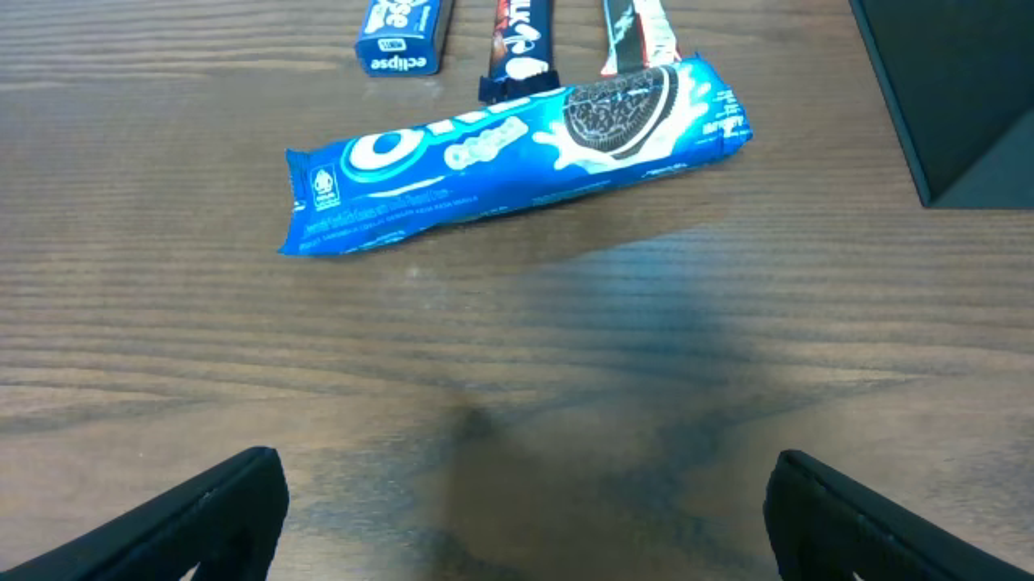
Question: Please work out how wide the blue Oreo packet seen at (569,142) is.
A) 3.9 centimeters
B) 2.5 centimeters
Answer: A)

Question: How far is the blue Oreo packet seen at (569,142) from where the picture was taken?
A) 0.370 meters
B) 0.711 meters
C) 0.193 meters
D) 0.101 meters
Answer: C)

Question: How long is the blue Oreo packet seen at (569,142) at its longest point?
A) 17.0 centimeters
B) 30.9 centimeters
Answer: A)

